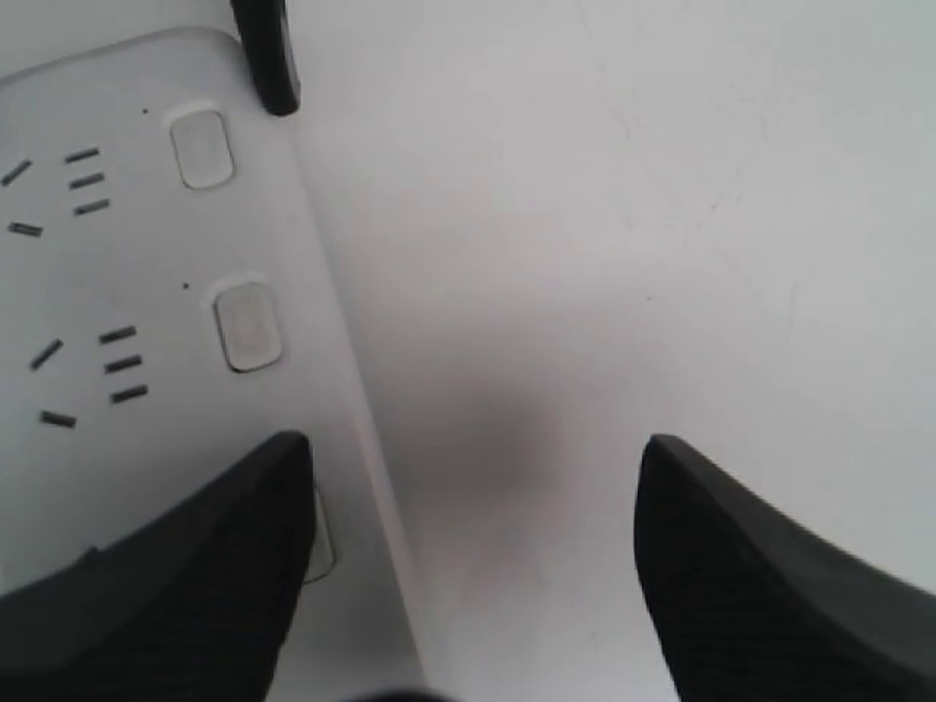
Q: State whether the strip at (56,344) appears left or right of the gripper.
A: Left.
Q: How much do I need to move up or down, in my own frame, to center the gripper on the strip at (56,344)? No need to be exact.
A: 2 cm up.
